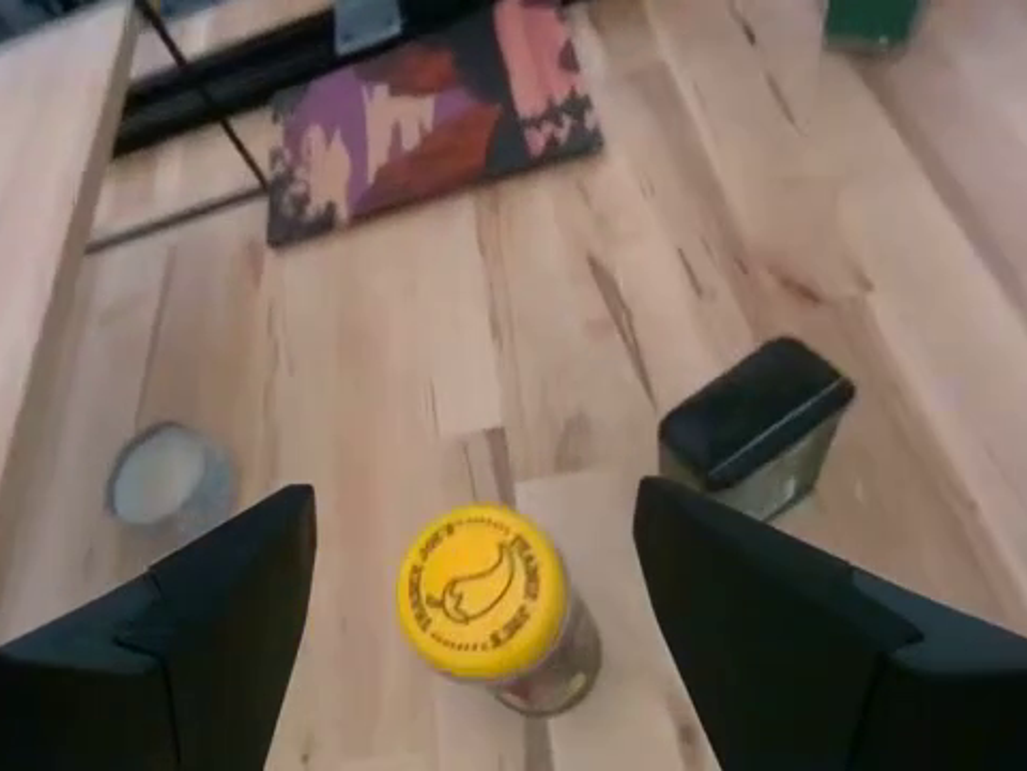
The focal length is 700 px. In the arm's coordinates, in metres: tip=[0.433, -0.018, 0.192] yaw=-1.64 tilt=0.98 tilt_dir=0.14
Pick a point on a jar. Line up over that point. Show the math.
Jar: at (495, 620)
Spot straight below the gripper: (606, 717)
Offset right in the image ≈ -0.018 m
Offset up in the image ≈ 0.009 m
Image right, in the arm's axes = (cos(yaw), sin(yaw)) = (cos(-1.64), sin(-1.64)) = (-0.069, -0.998)
Image up, in the arm's axes = (-sin(yaw), cos(yaw)) = (0.998, -0.069)
Move = offset right * image right + offset up * image up = -0.018 * (-0.069, -0.998) + 0.009 * (0.998, -0.069) = (0.010, 0.017) m
New position = tip + move = (0.433, -0.018) + (0.010, 0.017) = (0.443, -0.001) m
Length of the move = sqrt(0.010^2 + 0.017^2) = 0.01972 m
Already lined up (within 0.02 m)? 0.01972 < 0.02, so yes
